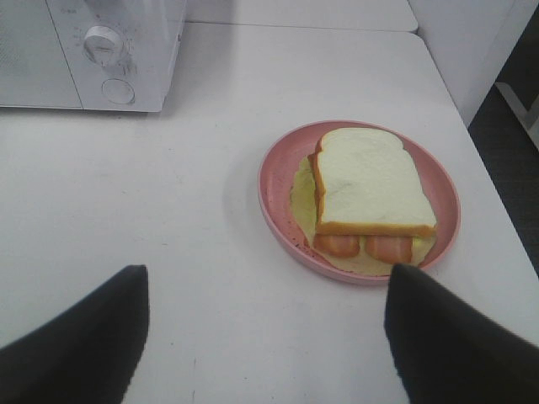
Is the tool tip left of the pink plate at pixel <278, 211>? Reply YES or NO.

YES

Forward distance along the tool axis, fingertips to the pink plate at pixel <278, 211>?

29.3 centimeters forward.

